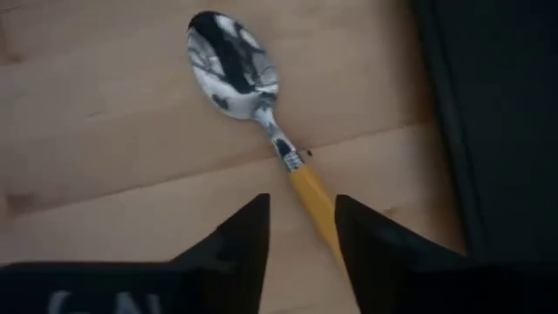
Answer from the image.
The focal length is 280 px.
Q1. What's the distance between the gripper's fingertips and the spoon @ 235,73? Use mm. Digits only.
A1. 88

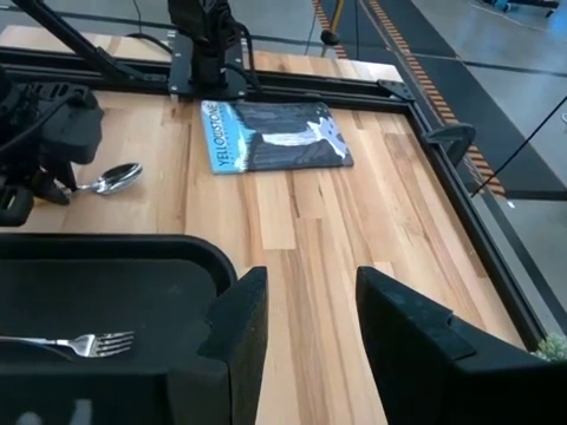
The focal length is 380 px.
Q2. What's the distance between the gripper's fingertips and the spoon @ 119,177? Use mm. Digits only.
A2. 435

